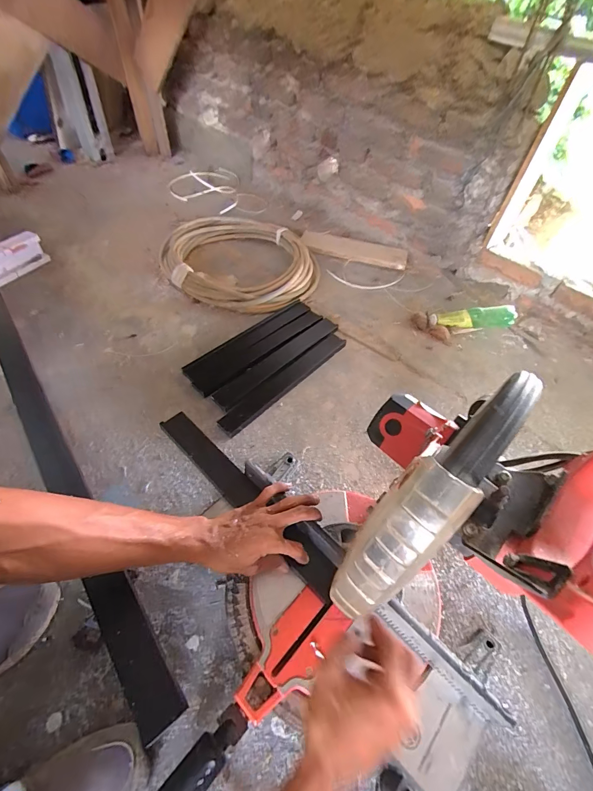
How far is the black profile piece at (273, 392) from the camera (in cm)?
82.2
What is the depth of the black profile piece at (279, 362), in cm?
83.4
